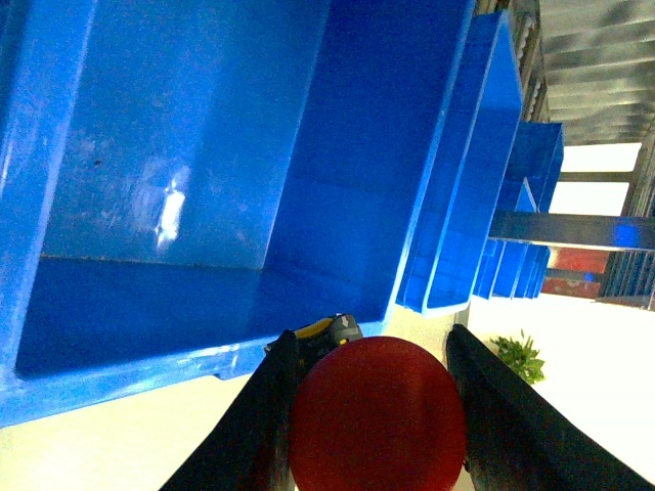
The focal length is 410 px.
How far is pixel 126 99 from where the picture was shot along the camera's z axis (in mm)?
306

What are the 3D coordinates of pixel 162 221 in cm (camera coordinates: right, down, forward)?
(-14.3, -2.6, 35.4)

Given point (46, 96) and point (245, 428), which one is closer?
point (245, 428)

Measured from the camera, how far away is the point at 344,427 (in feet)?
0.25

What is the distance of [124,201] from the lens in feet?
1.05

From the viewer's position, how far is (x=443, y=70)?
1.335 ft

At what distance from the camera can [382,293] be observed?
0.42 m

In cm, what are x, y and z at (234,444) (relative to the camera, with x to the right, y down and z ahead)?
(-1.5, 3.1, 6.6)

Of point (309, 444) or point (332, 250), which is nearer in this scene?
point (309, 444)

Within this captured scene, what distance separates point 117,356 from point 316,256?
29.7 centimetres

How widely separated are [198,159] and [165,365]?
0.23m

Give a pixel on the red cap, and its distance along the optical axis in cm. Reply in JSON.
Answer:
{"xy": [377, 414], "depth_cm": 7.8}

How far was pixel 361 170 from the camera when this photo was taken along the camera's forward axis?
1.448ft

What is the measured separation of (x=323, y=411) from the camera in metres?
0.08

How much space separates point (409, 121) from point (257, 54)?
16.8 cm

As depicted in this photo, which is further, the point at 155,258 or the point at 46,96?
the point at 155,258

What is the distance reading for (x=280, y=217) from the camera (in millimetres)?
484

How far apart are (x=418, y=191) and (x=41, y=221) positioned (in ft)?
1.11
